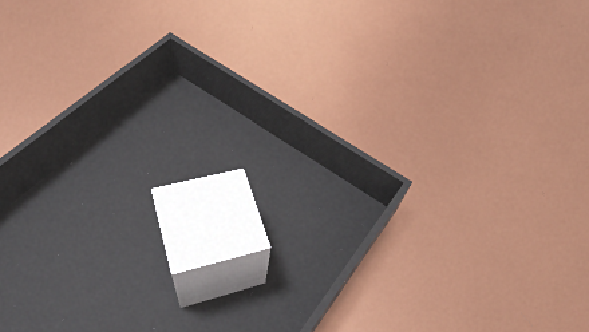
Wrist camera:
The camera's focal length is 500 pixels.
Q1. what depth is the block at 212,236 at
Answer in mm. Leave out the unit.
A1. 221

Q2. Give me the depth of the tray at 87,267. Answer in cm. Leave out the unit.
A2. 25.2

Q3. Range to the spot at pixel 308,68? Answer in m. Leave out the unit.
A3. 0.349

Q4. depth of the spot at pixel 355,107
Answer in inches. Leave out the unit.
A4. 13.2

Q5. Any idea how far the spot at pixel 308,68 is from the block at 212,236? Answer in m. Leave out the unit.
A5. 0.167

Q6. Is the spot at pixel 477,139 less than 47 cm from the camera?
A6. yep

